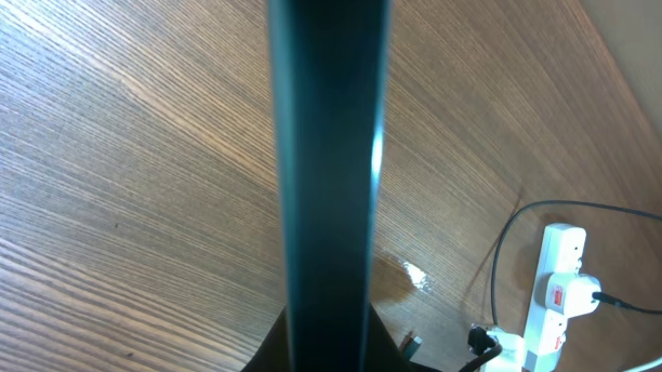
The estimated distance from the surface at x=362, y=306 to the surface at x=580, y=138 is 527 mm.
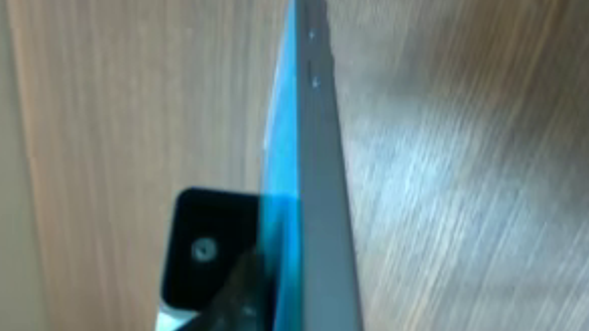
The estimated distance from the surface at x=549, y=178 to the surface at x=551, y=81 is 48 mm.
